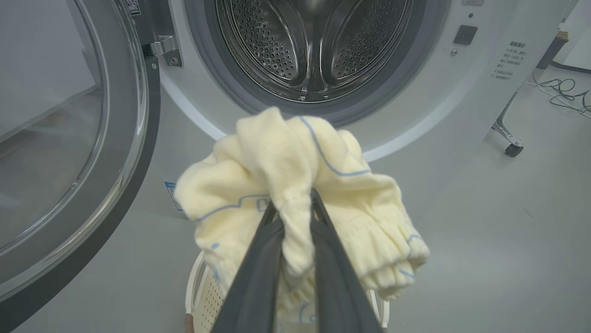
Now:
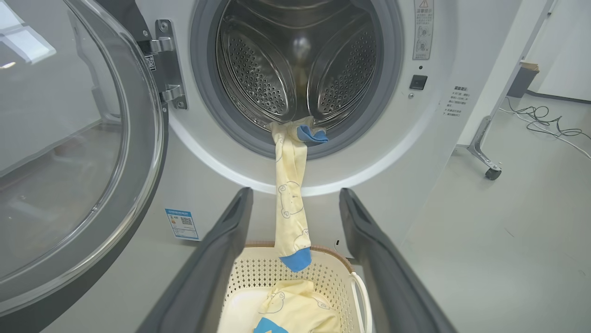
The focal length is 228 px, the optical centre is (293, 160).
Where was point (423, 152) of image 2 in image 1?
[459, 123]
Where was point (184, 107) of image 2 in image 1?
[179, 64]
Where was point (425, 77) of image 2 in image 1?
[474, 29]
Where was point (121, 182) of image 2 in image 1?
[103, 153]
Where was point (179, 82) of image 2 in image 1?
[171, 33]
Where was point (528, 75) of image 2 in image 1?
[557, 44]
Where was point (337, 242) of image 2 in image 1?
hidden
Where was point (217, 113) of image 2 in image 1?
[218, 72]
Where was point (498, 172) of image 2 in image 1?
[520, 148]
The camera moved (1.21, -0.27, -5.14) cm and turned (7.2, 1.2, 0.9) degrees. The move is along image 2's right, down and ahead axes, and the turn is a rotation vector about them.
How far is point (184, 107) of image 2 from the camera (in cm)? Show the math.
Same point in image 1: (179, 64)
Lens distortion: small
Corrected for the turn = (179, 64) rotated by (-7.2, -1.2, -0.9) degrees = (177, 97)
Parallax in y = 97 - 107 = -10 px
Pixels from centre = 97 - 160 = -63 px
Depth = (focal length × move down - pixels from centre × move ahead) / parallax = (228 × (-0.27) - (-63) × (-5.14)) / (-10) = (-61.56 - 323.82) / (-10) = -385.38 / (-10) = 38.5 cm
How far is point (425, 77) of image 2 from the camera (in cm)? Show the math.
Same point in image 1: (474, 29)
Lens distortion: too large to triangulate
Depth by eye ≈ 33.9 cm
